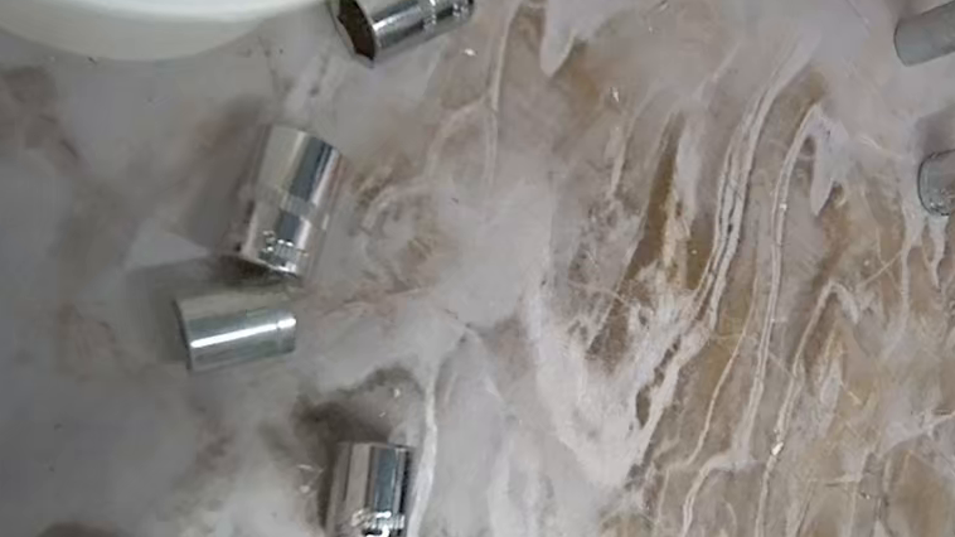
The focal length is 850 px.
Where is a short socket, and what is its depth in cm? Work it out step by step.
Location: (291, 194)
Edges: (265, 268), (312, 133)
Size in pixels = √((312 − 265)² + (268 − 133)²) = 143 px
Physical size ≈ 2.6 cm
Distance from the camera = focal length × physical size ÷ size in pixels = 850 × 2.6 ÷ 143 = 15.5 cm
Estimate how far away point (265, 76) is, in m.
0.172
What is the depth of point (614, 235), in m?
0.216
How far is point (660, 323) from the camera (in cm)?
22.3
